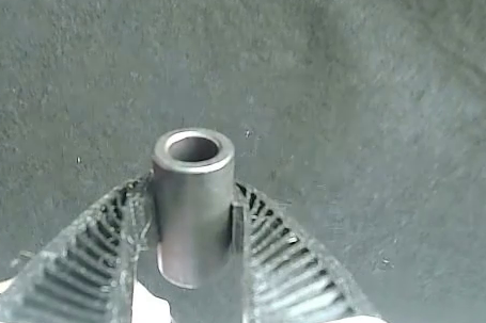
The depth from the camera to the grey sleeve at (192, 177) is 4.2 inches.
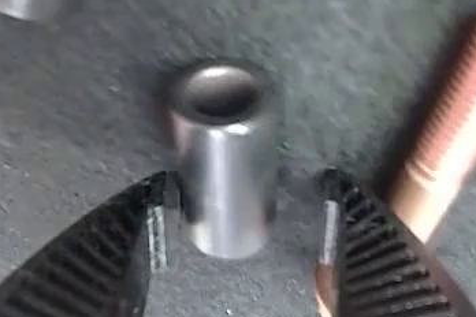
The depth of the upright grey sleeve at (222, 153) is 4.5 inches.
